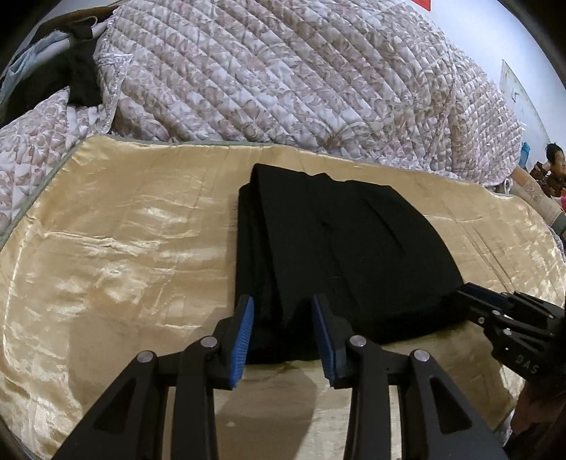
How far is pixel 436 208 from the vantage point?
0.295m

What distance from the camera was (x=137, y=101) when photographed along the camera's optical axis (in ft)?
0.932

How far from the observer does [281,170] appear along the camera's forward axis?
21.5cm

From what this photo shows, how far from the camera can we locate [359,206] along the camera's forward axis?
20.6 cm

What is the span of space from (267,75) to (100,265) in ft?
1.333

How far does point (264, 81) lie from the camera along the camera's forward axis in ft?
1.077

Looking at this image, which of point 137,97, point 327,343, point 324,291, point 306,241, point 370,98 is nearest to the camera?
point 327,343

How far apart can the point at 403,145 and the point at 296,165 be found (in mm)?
329

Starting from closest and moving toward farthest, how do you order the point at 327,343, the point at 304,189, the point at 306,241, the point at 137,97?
the point at 327,343, the point at 306,241, the point at 304,189, the point at 137,97

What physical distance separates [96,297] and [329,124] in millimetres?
448

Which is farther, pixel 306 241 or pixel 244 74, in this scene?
pixel 244 74

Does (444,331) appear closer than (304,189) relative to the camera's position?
Yes

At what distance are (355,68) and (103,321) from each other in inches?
20.99

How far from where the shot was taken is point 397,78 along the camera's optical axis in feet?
0.984

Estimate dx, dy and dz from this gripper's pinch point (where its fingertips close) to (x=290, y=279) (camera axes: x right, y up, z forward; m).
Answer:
(0.007, 0.012, 0.002)

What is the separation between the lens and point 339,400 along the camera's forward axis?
0.101 m

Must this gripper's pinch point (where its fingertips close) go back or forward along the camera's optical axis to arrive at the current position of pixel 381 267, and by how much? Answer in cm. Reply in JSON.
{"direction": "forward", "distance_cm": 2.1}

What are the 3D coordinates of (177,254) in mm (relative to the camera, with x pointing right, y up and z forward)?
(-91, -11, 180)

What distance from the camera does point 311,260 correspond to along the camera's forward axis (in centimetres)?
14.7

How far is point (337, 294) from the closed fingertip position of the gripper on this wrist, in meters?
0.037

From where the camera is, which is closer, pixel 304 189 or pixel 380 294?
pixel 380 294

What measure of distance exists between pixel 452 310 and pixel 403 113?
430 millimetres

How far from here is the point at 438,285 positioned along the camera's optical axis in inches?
5.62

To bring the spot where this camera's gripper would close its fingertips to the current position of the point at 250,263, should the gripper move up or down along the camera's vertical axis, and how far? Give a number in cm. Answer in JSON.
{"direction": "up", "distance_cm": 2.0}

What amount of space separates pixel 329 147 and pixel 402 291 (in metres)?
0.353

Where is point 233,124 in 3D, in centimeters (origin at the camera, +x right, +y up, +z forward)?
(-8.6, 22.1, 35.8)

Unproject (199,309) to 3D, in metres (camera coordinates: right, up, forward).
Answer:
(-0.057, -0.047, 0.142)
